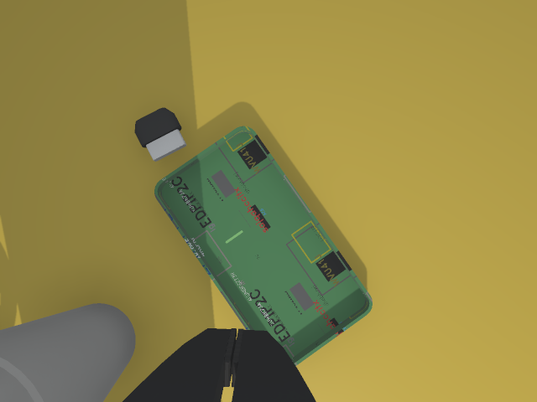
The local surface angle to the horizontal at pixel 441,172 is 0°.
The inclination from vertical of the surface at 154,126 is 90°.
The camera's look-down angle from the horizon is 87°.
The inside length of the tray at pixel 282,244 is 14.7 cm.
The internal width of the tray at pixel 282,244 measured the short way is 7.6 cm.
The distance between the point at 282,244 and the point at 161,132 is 11.2 cm.
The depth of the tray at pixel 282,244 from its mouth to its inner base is 1.0 cm.
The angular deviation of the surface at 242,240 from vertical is 90°.
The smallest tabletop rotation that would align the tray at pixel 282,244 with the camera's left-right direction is 55°.
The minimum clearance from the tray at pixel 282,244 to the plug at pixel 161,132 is 1.2 cm.
